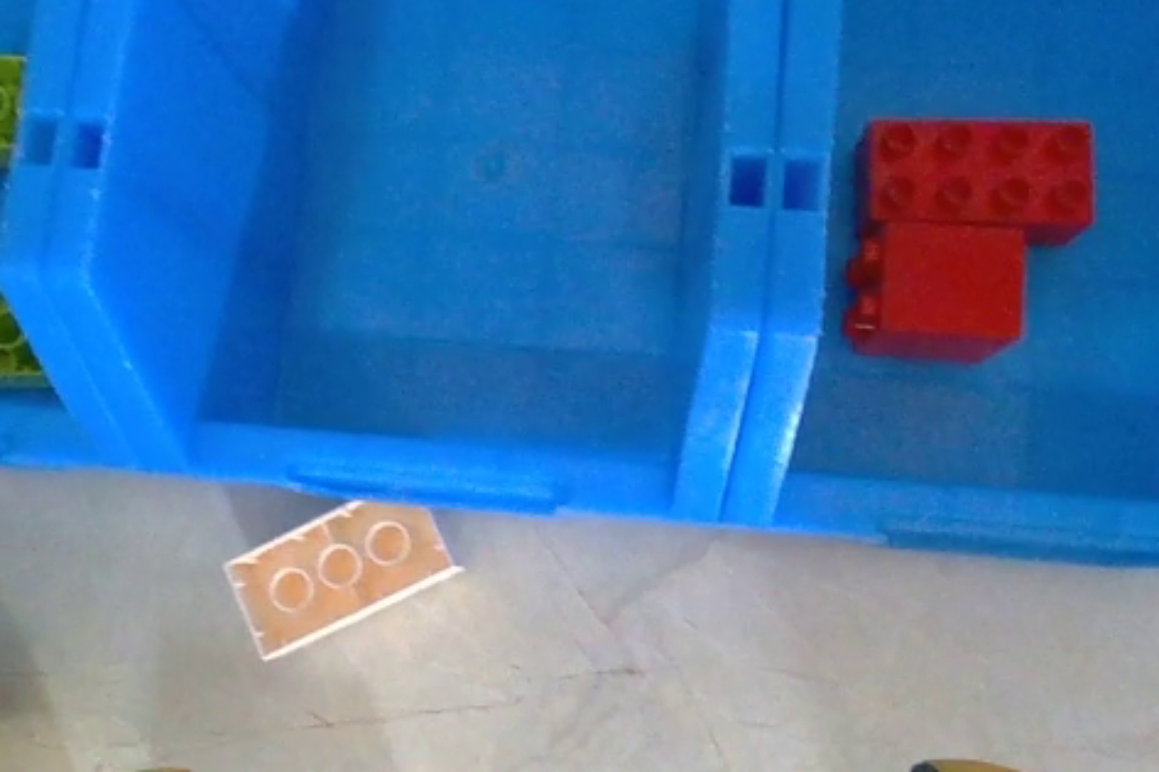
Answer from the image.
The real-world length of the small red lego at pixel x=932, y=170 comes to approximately 2.5 inches.
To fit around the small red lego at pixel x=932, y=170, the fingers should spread 1.2 inches.
